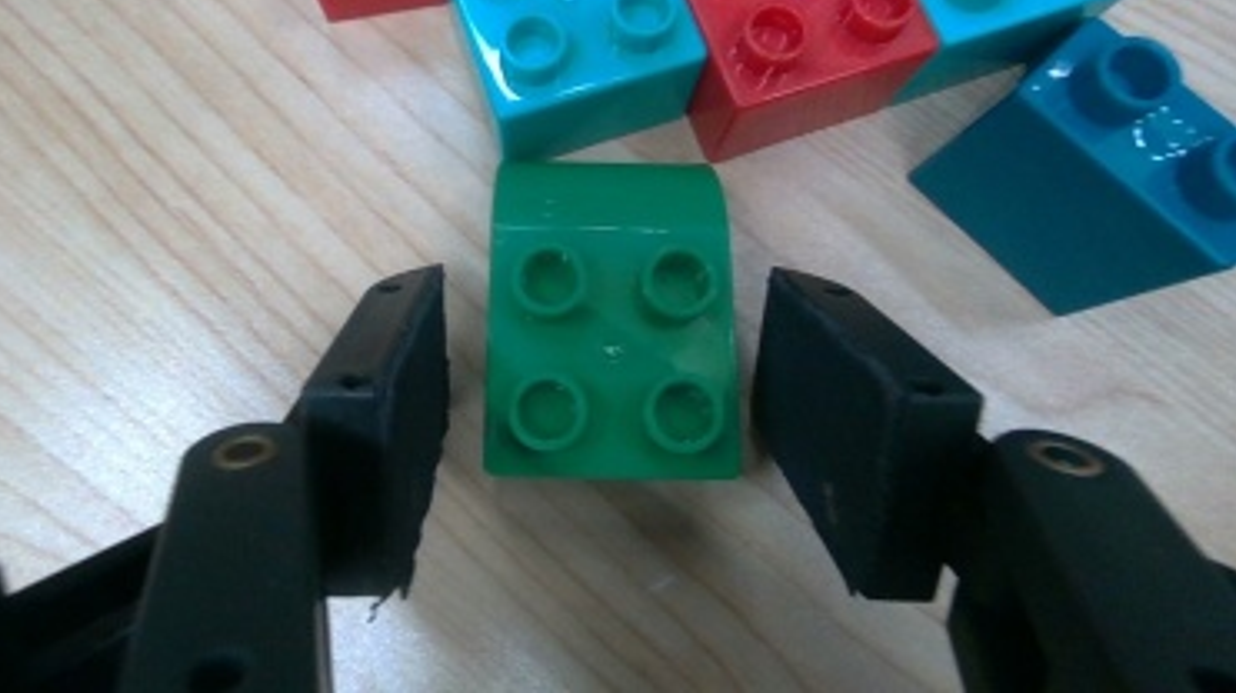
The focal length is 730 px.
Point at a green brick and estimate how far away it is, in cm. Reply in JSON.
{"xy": [614, 371], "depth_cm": 8.0}
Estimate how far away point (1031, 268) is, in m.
0.11
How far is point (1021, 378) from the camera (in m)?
0.11
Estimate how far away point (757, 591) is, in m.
0.10
